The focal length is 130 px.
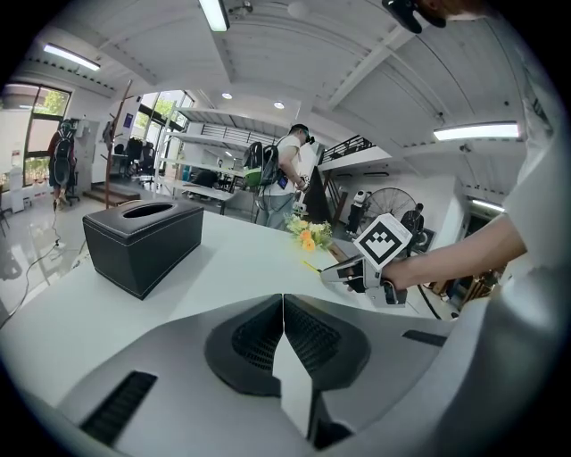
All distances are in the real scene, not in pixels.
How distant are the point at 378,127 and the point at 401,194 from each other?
1.852m

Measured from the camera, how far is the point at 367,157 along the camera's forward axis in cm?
350.7

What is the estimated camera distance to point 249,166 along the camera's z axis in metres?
1.067

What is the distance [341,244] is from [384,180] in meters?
3.208

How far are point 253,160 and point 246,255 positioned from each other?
977mm

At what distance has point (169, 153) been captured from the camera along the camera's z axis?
15.652 feet

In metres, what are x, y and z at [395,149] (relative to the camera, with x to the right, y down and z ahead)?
(2.648, -1.909, 2.347)

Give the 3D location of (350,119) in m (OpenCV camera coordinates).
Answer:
(1.320, -2.201, 2.055)

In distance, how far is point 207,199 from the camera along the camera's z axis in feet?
9.172

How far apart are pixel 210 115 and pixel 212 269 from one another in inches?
99.83

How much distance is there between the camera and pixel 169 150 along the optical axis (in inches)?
185.12

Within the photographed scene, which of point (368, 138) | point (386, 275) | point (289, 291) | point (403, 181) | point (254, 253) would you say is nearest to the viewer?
point (386, 275)

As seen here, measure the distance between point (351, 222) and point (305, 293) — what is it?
458.9 centimetres

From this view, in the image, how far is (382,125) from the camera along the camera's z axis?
194.8 cm

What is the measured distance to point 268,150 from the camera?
3.508ft

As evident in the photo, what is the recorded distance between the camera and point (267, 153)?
1070mm

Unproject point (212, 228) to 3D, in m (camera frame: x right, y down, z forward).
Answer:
(-0.235, -0.004, 0.418)

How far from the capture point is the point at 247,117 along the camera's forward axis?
1.567 meters

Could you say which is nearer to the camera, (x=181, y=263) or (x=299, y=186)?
(x=181, y=263)

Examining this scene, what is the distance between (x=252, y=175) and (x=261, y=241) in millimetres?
824

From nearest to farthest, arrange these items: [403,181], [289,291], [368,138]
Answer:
[289,291] < [368,138] < [403,181]

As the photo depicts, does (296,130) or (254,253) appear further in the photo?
(296,130)

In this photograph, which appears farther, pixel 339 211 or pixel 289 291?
pixel 339 211
